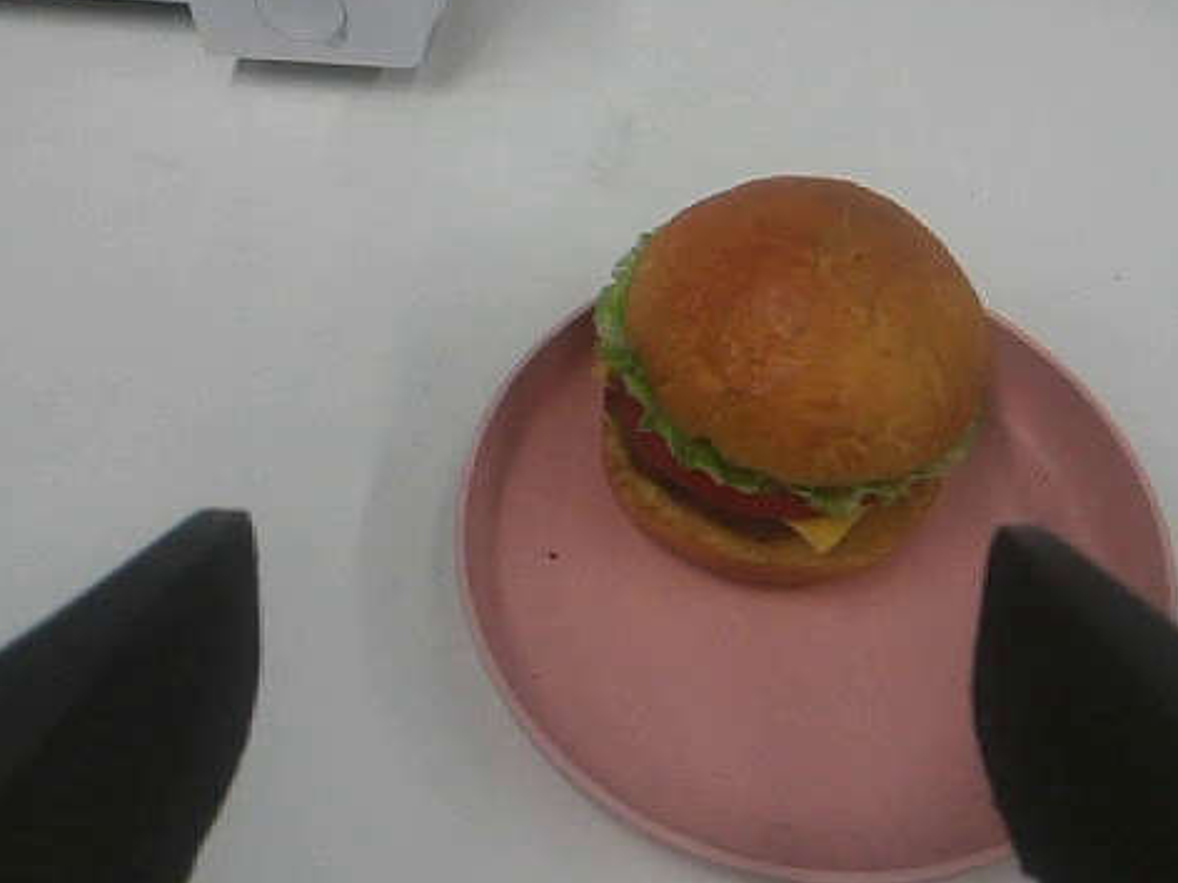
**Question:** Can the hand, opened 200 mm, get around the burger @ (x=794, y=340)? Yes or no?
**Answer:** yes

**Question:** camera to the burger @ (x=794, y=340) distance pls
I need it in millimeters. Just the number.
**Answer:** 331

**Question:** Which has the larger distance to the camera, the round button @ (x=300, y=8) or the pink plate @ (x=784, y=732)?
**Answer:** round button

